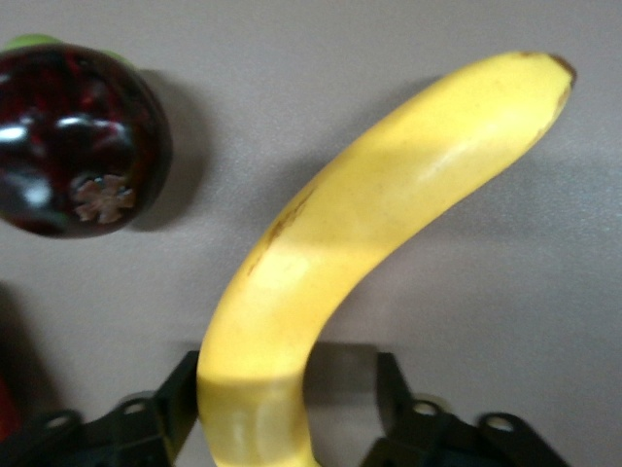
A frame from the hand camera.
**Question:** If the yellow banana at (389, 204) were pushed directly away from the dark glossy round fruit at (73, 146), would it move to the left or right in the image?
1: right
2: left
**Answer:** 1

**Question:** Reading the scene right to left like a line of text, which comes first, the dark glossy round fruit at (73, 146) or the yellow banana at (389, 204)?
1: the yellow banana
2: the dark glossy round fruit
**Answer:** 1

